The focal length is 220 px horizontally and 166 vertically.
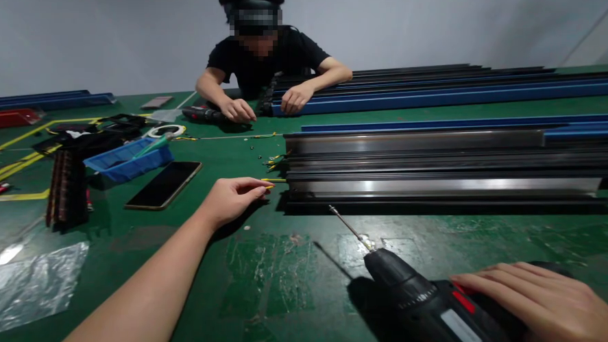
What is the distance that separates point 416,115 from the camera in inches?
27.19

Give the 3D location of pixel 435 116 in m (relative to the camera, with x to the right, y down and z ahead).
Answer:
(0.393, -0.215, 0.684)

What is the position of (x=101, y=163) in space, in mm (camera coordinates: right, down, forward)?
(-440, -21, 468)

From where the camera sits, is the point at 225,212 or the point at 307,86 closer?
the point at 225,212

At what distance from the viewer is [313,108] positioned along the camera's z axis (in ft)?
2.324

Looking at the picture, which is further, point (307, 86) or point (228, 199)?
point (307, 86)

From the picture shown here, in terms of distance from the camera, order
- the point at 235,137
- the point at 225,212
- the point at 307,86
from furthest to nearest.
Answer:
the point at 307,86 > the point at 235,137 > the point at 225,212

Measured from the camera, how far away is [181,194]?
418 millimetres

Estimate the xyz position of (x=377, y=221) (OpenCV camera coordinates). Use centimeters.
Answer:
(11.6, 10.5, 34.5)

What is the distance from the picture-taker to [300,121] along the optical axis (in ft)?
2.246

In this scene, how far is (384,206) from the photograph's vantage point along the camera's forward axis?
383 mm

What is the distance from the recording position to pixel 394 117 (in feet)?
2.250

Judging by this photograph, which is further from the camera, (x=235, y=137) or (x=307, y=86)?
(x=307, y=86)

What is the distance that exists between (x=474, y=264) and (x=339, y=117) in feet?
1.869

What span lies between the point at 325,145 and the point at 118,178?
439 millimetres

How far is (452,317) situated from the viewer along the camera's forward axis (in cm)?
17.8

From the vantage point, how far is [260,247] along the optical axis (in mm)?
308

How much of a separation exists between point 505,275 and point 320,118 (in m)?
0.616

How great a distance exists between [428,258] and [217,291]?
0.899 feet

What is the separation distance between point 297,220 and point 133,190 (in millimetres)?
353

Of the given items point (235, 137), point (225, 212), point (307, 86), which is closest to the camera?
point (225, 212)

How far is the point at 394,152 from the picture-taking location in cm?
45.6

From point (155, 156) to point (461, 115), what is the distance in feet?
2.743
